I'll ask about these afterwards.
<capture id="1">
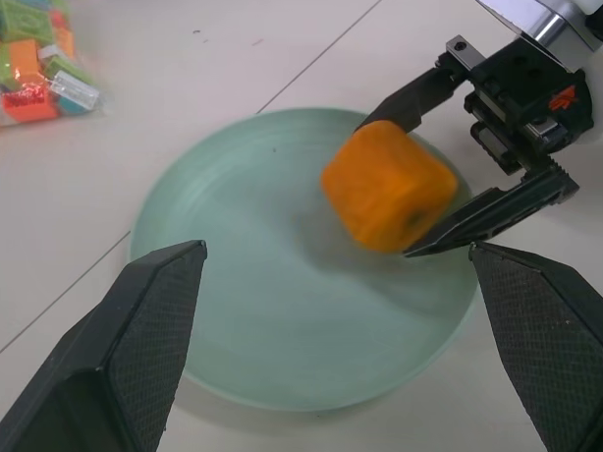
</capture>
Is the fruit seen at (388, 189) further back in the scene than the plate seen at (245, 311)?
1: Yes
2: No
2: No
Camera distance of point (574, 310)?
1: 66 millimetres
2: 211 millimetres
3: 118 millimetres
1: 66 millimetres
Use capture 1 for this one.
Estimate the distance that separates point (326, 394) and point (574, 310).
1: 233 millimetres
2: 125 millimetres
2: 125 millimetres
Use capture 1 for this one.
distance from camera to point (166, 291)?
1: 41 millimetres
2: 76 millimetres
2: 76 millimetres
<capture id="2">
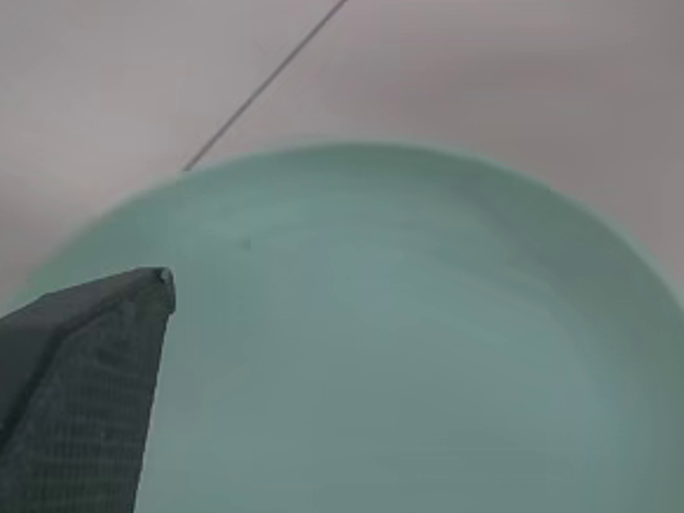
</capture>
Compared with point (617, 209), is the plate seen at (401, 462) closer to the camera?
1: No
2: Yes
2: Yes
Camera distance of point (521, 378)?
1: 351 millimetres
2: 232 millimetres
2: 232 millimetres
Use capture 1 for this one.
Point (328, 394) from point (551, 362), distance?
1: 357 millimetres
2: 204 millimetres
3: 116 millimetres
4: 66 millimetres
3: 116 millimetres
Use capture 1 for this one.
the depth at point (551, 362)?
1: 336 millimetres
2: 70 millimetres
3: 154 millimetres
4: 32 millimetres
2: 70 millimetres
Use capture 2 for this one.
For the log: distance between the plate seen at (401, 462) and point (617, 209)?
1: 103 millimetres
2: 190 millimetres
1: 103 millimetres
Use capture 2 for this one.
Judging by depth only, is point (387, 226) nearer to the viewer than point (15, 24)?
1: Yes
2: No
1: Yes
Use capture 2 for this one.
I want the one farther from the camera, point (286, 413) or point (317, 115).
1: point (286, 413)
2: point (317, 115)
2: point (317, 115)
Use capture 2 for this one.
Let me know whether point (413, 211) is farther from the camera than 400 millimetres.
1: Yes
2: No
2: No
